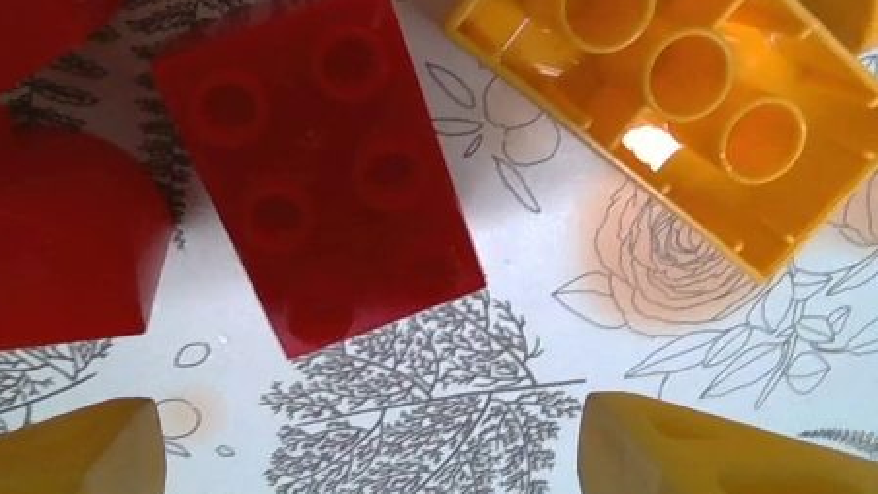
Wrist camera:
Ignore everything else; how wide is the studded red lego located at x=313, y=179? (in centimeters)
3.1 centimeters
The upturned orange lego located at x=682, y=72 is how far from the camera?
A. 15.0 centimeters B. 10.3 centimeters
B
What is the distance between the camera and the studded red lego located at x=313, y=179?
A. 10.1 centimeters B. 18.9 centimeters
A
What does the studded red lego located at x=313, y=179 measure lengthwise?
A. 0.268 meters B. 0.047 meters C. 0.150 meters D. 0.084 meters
B
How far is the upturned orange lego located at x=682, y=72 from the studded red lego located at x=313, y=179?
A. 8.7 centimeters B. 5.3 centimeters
B
